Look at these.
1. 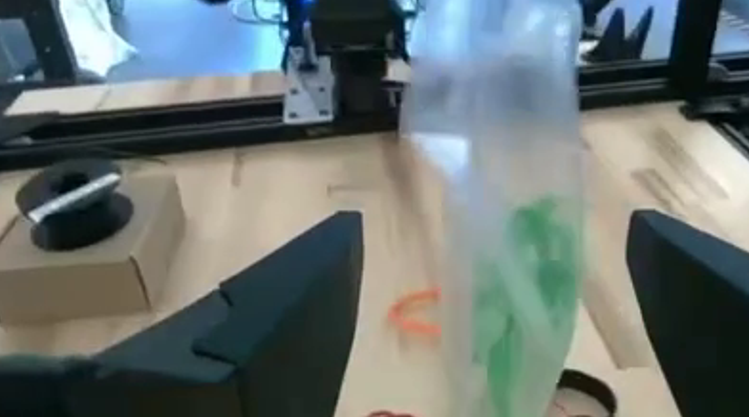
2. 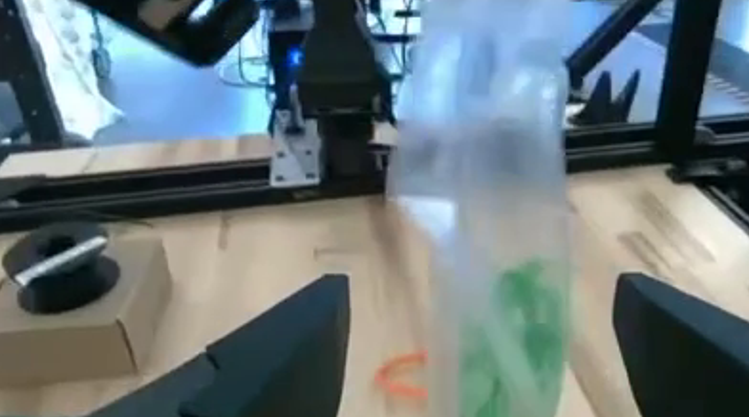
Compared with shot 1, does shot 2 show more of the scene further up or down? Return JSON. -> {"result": "up"}
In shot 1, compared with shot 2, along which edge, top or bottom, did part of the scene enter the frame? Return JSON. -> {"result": "bottom"}
